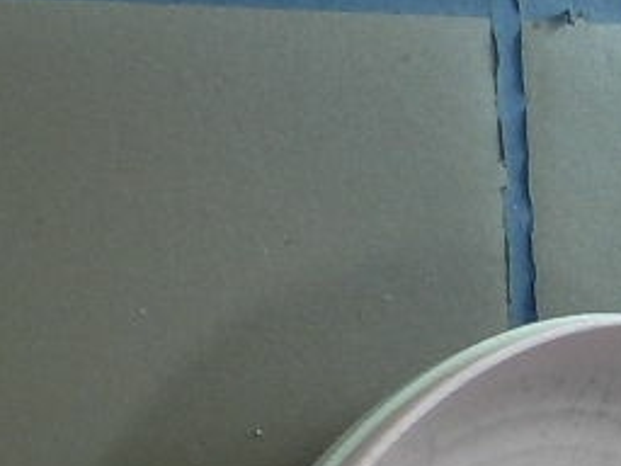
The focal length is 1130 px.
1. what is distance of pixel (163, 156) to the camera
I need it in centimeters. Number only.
24.5
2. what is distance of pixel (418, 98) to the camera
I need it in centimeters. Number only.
28.4
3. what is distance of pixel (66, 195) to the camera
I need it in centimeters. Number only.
23.2
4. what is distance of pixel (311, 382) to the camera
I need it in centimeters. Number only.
26.1
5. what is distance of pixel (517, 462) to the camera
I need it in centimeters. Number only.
27.3
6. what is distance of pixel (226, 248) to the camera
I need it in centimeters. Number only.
25.2
